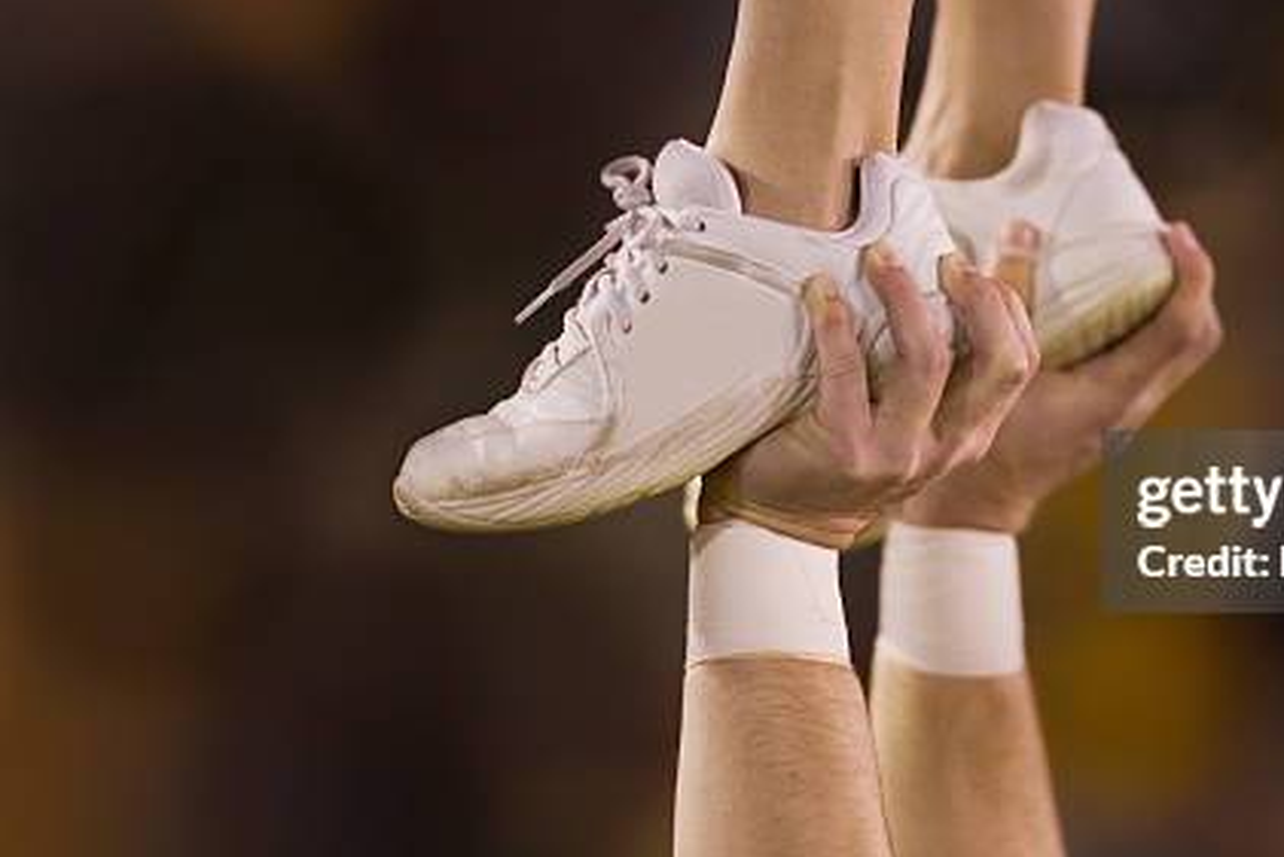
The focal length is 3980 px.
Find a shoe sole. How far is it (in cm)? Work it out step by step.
Position in the image: (623, 471)
Opposite edges: (410, 519), (812, 394)
Apparent size = √((812 − 410)² + (519 − 394)²) = 421 px
Physical size ≈ 16.3 cm
Distance = focal length × physical size / apparent size = 3980 × 16.3 / 421 = 154.1 cm
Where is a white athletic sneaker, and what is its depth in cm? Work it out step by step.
Position in the image: (666, 349)
Opposite edges: (416, 519), (910, 172)
Apparent size = √((910 − 416)² + (519 − 172)²) = 604 px
Physical size ≈ 23.4 cm
Distance = focal length × physical size / apparent size = 3980 × 23.4 / 604 = 154.2 cm
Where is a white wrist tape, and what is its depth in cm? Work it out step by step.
Position in the image: (760, 596)
Opposite edges: (687, 574), (846, 626)
Apparent size = √((846 − 687)² + (626 − 574)²) = 167 px
Physical size ≈ 6.5 cm
Distance = focal length × physical size / apparent size = 3980 × 6.5 / 167 = 154.9 cm
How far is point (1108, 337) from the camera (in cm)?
176.0
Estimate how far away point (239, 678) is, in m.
2.16
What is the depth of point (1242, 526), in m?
2.09
